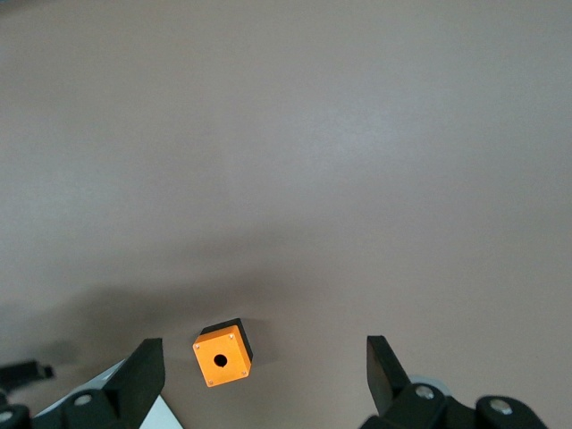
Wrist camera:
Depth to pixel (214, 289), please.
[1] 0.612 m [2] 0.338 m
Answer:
[1]
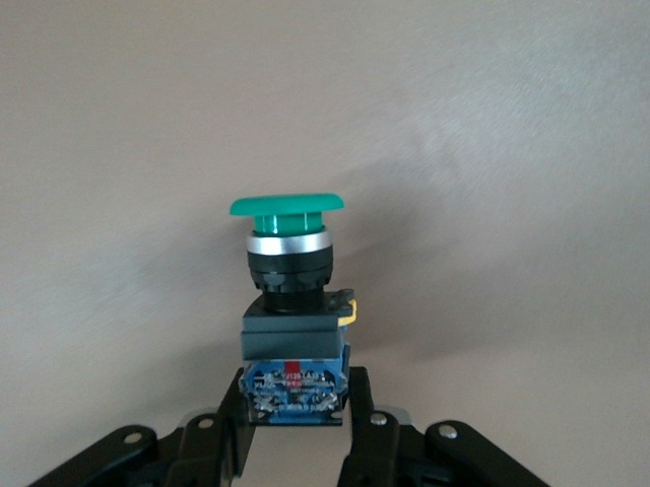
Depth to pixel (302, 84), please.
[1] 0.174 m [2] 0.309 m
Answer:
[1]
